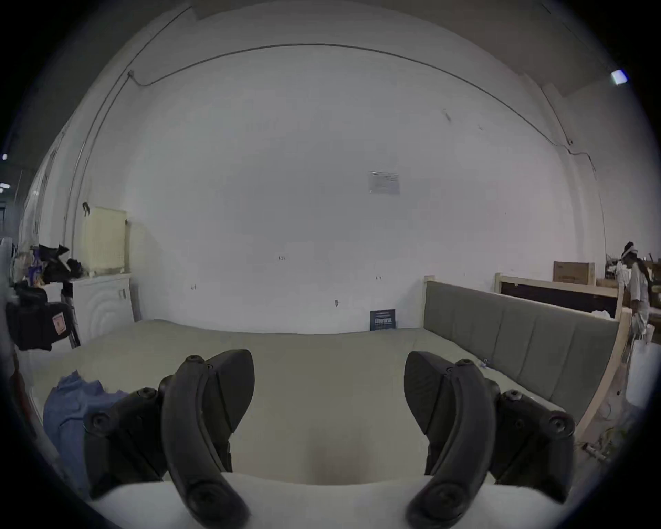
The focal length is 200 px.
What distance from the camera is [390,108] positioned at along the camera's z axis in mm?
1190

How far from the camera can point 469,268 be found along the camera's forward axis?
127.3 cm

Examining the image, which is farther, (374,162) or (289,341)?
(374,162)

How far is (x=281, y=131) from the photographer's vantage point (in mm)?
1127

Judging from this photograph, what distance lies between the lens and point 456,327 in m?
0.81

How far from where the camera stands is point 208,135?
1.07 meters

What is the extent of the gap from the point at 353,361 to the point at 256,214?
0.98m

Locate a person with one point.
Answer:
(636, 286)

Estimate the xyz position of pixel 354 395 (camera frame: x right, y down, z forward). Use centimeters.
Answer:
(7.8, 43.2, 55.4)

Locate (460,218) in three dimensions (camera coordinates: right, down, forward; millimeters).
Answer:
(988, -356, 1255)

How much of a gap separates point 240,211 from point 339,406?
115.6 cm

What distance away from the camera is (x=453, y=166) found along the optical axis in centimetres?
124.1

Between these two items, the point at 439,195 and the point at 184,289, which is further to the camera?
the point at 439,195

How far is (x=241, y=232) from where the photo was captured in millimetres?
1129

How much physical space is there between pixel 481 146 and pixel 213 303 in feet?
8.47

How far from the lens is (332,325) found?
1.19m

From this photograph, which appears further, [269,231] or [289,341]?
[269,231]

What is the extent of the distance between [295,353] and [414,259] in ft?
3.07
